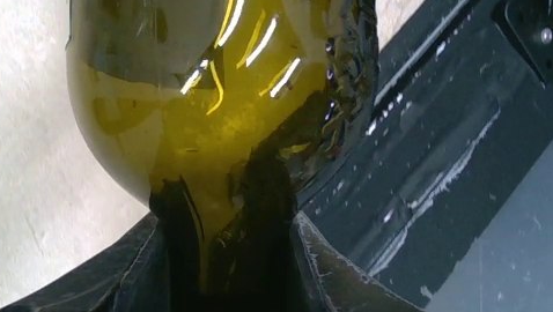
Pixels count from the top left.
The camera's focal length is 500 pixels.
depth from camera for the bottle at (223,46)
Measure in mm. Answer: 92 mm
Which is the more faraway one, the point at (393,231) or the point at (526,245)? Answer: the point at (526,245)
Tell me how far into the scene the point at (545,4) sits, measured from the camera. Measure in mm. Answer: 334 mm
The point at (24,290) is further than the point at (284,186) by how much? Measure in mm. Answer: 124 mm
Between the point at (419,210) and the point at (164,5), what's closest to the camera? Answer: the point at (164,5)
